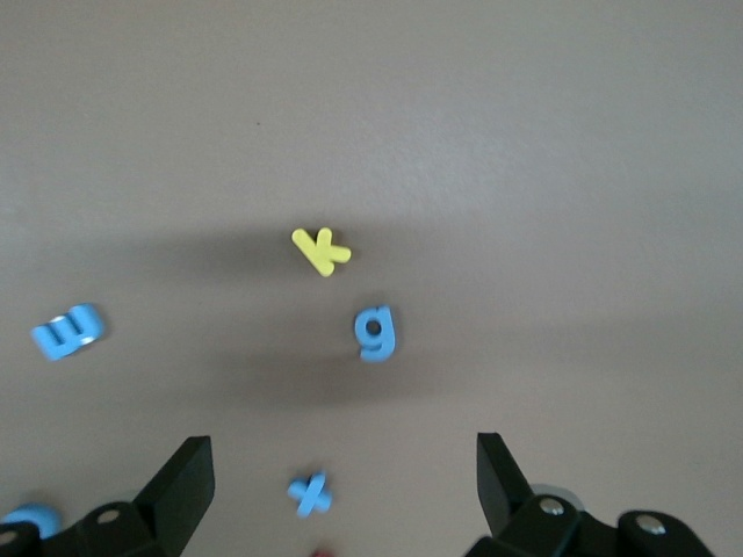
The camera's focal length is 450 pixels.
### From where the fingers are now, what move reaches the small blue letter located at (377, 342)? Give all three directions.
0.6 in to the right, then 0.3 in up, then 4.6 in forward

